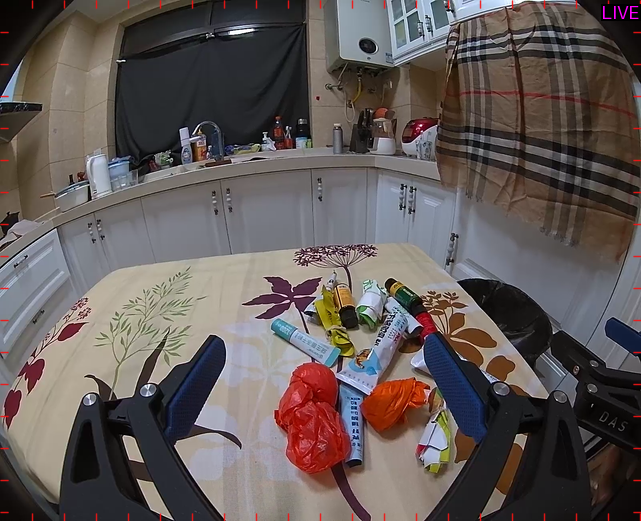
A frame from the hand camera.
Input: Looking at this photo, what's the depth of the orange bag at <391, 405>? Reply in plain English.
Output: In camera coordinates, the orange bag at <391, 405> has a depth of 0.164 meters.
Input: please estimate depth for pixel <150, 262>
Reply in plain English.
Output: The depth of pixel <150, 262> is 1.071 meters.
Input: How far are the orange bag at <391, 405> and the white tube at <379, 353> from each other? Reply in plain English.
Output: The straight-line distance between the orange bag at <391, 405> and the white tube at <379, 353> is 0.066 meters.
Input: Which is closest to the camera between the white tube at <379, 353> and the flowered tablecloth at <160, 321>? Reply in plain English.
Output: From the camera's viewpoint, the closer of the white tube at <379, 353> and the flowered tablecloth at <160, 321> is the white tube.
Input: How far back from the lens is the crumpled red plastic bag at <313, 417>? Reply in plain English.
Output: The distance from the camera to the crumpled red plastic bag at <313, 417> comes out to 0.152 meters.
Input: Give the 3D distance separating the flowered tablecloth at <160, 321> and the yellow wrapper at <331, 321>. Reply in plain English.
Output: The vector from the flowered tablecloth at <160, 321> to the yellow wrapper at <331, 321> has a length of 0.252 meters.
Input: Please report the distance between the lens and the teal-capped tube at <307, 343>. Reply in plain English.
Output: From the lens, the teal-capped tube at <307, 343> is about 0.263 meters away.
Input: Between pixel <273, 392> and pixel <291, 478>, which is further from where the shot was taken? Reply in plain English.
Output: As for pixel <291, 478> and pixel <273, 392>, the farther away is pixel <273, 392>.
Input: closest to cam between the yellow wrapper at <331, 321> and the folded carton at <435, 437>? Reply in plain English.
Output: The nearer to the camera, of the yellow wrapper at <331, 321> and the folded carton at <435, 437>, is the folded carton.
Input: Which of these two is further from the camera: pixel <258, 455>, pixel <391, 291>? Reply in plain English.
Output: Between pixel <258, 455> and pixel <391, 291>, the greater distance from the camera belongs to pixel <391, 291>.
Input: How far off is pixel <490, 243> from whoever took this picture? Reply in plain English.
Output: Pixel <490, 243> appears at a camera distance of 0.603 meters.
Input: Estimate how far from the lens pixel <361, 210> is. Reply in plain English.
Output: As far as I can tell, pixel <361, 210> is 1.289 meters from the camera.
